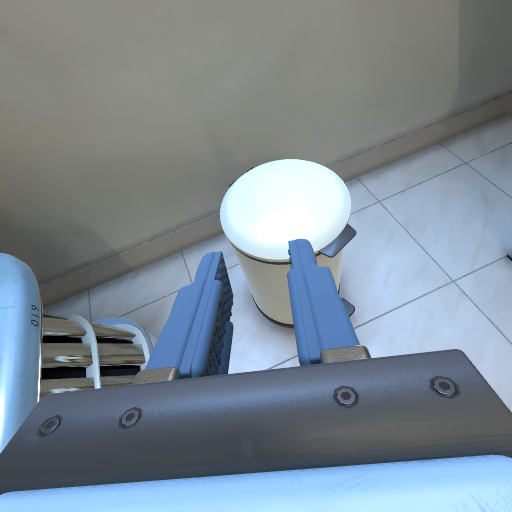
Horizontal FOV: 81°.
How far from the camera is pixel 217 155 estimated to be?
2.583 feet

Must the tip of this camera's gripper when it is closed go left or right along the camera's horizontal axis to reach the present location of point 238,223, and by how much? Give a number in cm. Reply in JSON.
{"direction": "left", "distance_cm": 3.3}

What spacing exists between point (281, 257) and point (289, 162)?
0.215 m

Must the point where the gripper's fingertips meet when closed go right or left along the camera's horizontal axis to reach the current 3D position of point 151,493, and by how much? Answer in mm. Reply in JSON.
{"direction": "left", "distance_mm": 18}

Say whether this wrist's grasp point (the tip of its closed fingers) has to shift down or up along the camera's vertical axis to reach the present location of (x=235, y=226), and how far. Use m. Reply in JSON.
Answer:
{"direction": "up", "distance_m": 0.060}

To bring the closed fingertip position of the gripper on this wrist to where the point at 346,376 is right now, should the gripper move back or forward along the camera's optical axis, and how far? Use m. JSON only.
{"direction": "back", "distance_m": 0.093}

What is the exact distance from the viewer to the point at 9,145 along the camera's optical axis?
1.953 feet

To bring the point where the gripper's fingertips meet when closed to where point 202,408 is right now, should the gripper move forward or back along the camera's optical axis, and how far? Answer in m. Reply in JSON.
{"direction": "back", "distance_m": 0.094}

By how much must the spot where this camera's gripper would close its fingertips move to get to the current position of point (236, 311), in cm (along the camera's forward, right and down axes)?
(70.7, -5.8, 15.2)

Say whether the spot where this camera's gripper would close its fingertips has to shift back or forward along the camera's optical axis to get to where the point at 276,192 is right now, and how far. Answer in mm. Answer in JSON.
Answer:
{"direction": "forward", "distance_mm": 394}

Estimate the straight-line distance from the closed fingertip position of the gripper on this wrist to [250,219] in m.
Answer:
0.389

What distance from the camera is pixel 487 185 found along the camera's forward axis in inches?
37.16

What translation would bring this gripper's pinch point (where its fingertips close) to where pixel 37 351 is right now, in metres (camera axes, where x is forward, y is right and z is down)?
(0.289, -0.324, 0.134)

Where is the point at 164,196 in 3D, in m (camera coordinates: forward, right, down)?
(0.825, -0.252, -0.164)

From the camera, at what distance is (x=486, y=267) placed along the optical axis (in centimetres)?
80.5

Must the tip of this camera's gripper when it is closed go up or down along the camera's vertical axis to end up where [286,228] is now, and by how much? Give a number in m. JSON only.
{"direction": "up", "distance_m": 0.054}

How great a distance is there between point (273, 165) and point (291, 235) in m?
0.179

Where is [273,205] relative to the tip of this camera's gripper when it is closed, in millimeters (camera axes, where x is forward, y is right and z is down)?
(380, 29, -97)

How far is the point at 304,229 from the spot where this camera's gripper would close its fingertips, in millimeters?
367

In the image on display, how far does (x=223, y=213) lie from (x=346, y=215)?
0.227 metres
